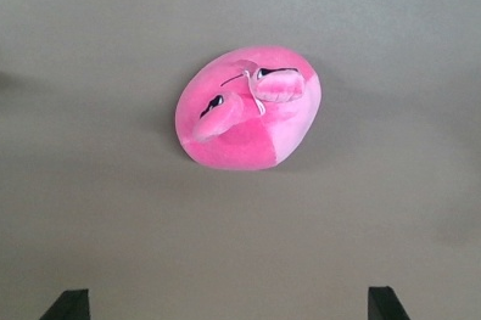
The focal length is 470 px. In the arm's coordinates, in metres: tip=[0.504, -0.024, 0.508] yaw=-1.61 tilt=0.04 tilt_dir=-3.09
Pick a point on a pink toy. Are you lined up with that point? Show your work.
Pink toy: at (249, 106)
Going straight down, the gripper lands at: (247, 125)
Gap right in the picture: about 0.002 m
Gap up in the picture: about 0.022 m
Picture right, in the arm's axes = (cos(yaw), sin(yaw)) = (cos(-1.61), sin(-1.61)) = (-0.039, -0.999)
Picture up, in the arm's axes = (-sin(yaw), cos(yaw)) = (0.999, -0.039)
Move = gap right * picture right + gap up * picture up = 0.002 * (-0.039, -0.999) + 0.022 * (0.999, -0.039) = (0.022, -0.003) m
New position = tip + move = (0.504, -0.024) + (0.022, -0.003) = (0.526, -0.027) m
Length of the move = sqrt(0.022^2 + (-0.003)^2) = 0.022 m
Lined up (within 0.02 m)? 0.022 >= 0.02, so no
